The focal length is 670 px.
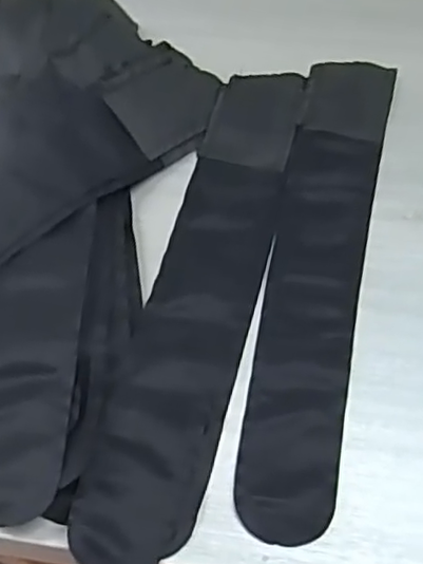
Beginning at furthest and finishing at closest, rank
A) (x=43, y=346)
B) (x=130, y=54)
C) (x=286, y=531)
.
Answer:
(x=130, y=54) > (x=43, y=346) > (x=286, y=531)

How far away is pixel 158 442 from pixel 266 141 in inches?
10.91

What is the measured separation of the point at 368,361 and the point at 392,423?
4.7cm

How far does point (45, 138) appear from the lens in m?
0.53

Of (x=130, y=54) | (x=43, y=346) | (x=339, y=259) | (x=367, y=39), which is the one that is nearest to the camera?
(x=43, y=346)

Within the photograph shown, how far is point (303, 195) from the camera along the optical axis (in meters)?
0.55

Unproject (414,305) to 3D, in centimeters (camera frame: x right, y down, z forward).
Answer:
(15.0, 1.8, 50.0)

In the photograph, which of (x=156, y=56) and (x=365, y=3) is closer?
(x=156, y=56)

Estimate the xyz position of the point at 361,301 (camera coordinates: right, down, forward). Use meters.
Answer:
(0.112, 0.015, 0.505)

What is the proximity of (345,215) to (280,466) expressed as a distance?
0.21m

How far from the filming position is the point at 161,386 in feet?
1.52

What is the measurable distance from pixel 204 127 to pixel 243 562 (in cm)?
35.5

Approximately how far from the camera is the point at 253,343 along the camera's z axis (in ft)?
1.60

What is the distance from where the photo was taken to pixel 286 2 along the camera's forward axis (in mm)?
692

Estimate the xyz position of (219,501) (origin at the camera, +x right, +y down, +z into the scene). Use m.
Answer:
(0.006, 0.144, 0.431)

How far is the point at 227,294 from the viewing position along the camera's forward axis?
0.51 m

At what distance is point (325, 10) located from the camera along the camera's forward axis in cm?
69.5

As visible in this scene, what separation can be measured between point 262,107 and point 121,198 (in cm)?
15.5

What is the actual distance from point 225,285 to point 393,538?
0.699 feet

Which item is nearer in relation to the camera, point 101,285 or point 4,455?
point 4,455

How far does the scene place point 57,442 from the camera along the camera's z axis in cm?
42.5

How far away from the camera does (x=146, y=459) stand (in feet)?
1.44

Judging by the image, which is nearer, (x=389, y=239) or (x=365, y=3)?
(x=389, y=239)
